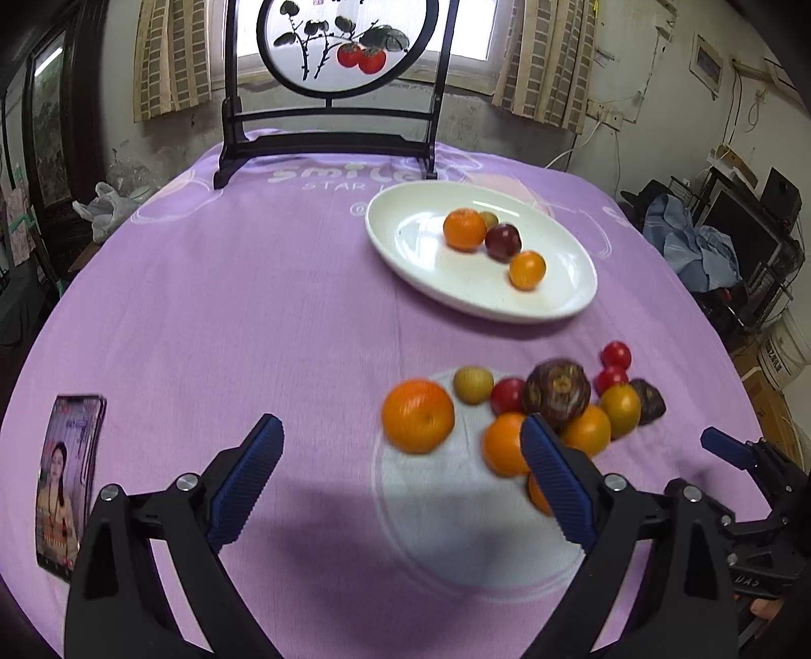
Which of the green-brown fruit at (472, 385) or the dark plum would a ball rolled straight from the camera at constant speed take longer to hit, if aimed at each in turn? -> the dark plum
If the gripper ignored the item closer to the image's top edge, which of the green-brown fruit at (472, 385) or the dark plum would it pick? -> the green-brown fruit
Moving straight at a fixed speed, which of the dark plum or the green-brown fruit at (472, 385) would take the camera more seconds to touch? -> the dark plum
When a scanner sweeps this picture from top to bottom, does it reach the green-brown fruit at (472, 385) later than the dark plum? -> yes
